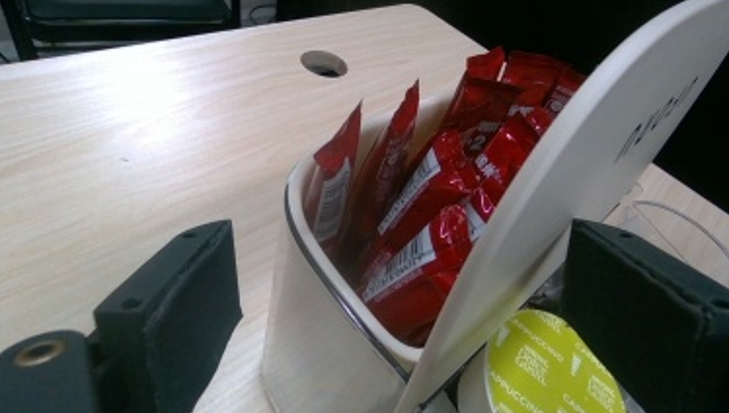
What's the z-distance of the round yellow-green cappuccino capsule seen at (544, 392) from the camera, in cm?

Approximately 12.4cm.

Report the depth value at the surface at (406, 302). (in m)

About 0.122m from the camera.

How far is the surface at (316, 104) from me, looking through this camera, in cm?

The camera is 38.6cm from the surface at (316, 104).

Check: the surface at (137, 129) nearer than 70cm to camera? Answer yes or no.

yes

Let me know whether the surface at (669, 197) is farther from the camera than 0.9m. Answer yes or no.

no

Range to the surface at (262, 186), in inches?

Looks like 11.9in.

